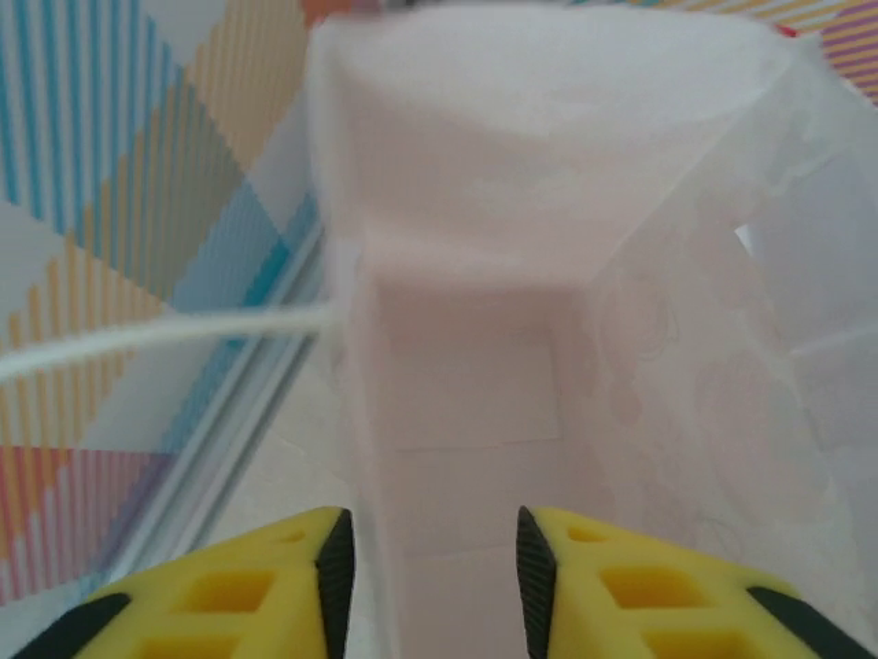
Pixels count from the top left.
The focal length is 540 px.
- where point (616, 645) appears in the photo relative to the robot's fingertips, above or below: below
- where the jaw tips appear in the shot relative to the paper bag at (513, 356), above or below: below
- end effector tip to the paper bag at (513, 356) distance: 28 centimetres
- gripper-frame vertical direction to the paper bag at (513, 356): down
